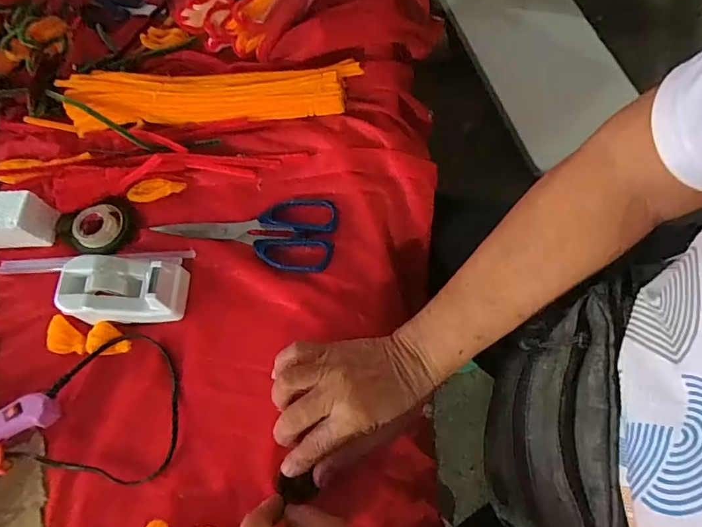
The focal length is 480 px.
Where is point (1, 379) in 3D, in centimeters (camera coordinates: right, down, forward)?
(-31.7, 10.6, 43.4)

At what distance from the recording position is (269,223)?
45.3 cm

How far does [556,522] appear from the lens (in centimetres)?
30.0

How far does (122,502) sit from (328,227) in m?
0.28

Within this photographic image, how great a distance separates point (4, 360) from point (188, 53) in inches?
14.52

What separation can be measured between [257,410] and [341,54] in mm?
385

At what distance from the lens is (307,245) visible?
442mm

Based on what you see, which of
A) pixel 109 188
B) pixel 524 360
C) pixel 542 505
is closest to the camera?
pixel 542 505

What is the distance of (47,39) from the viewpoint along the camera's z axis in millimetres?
526

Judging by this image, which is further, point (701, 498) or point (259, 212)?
point (259, 212)

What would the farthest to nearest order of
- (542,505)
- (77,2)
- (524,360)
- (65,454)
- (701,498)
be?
1. (77,2)
2. (65,454)
3. (524,360)
4. (542,505)
5. (701,498)

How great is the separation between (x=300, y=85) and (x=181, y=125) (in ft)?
0.45

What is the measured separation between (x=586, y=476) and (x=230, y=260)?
32.1 centimetres

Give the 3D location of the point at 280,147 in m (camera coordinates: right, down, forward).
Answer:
(-0.072, -0.117, 0.487)

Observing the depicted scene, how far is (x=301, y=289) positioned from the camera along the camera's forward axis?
1.403 feet

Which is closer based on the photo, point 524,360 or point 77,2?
point 524,360

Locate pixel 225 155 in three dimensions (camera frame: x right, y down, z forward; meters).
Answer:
(-0.127, -0.110, 0.486)

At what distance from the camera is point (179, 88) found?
497 mm

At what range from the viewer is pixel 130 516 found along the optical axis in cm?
36.8

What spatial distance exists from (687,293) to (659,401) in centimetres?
5.9

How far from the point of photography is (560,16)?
4.067 feet

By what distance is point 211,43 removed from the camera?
0.54 m

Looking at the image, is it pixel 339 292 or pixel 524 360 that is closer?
pixel 524 360
